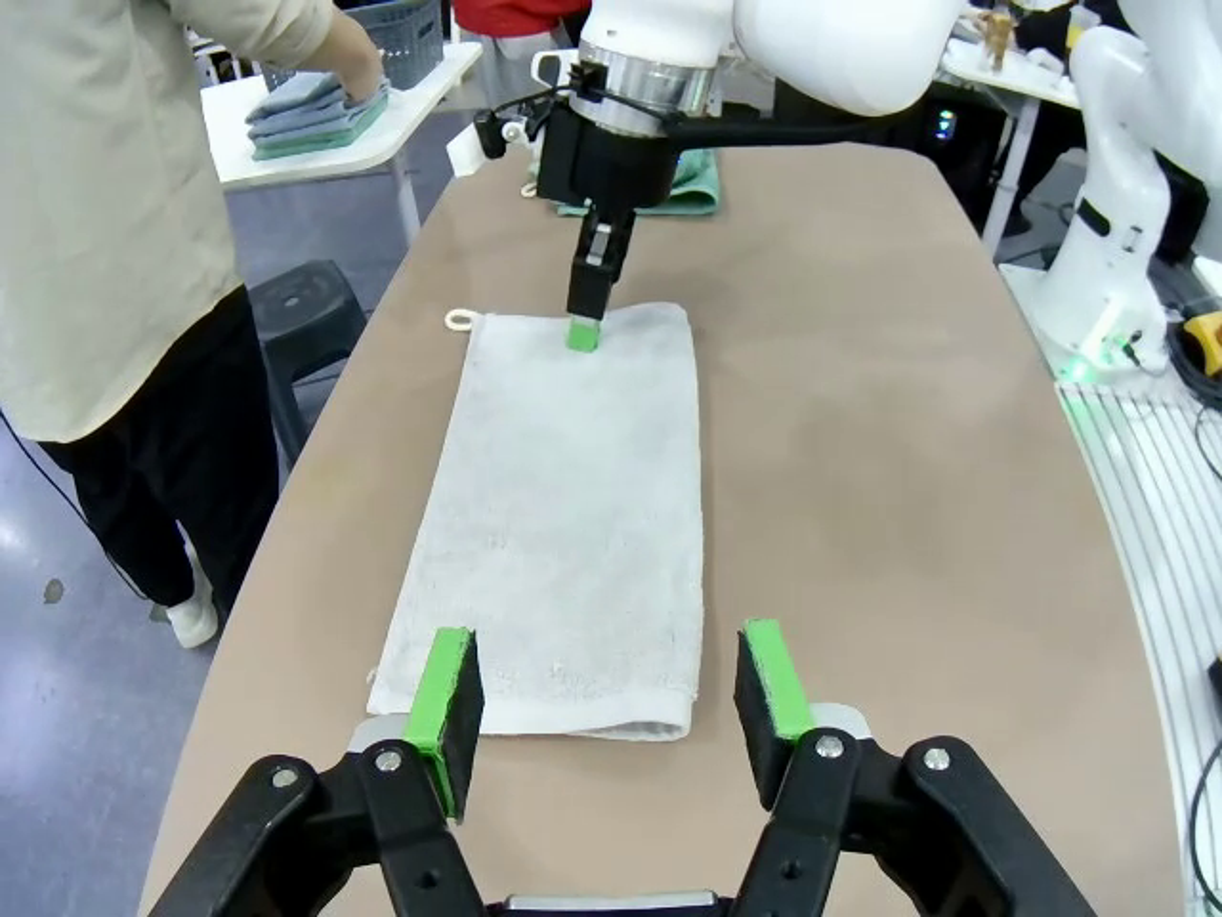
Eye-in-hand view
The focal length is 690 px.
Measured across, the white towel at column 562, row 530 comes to 0.18 metres.
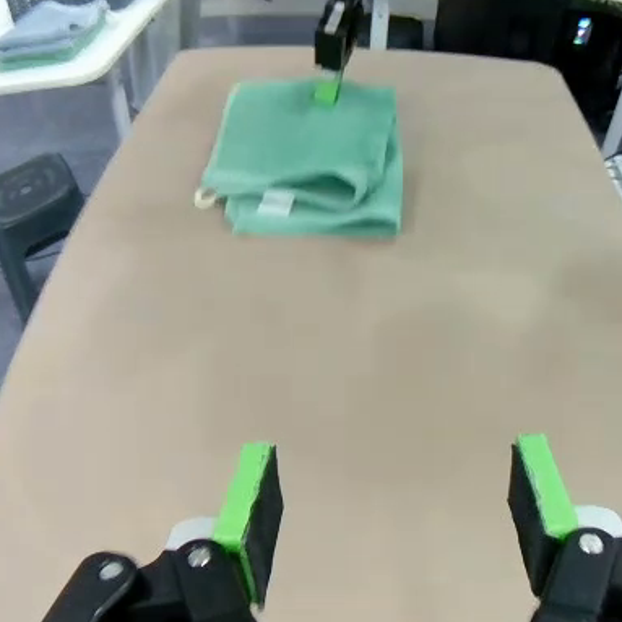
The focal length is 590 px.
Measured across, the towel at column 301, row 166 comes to 0.20 metres.
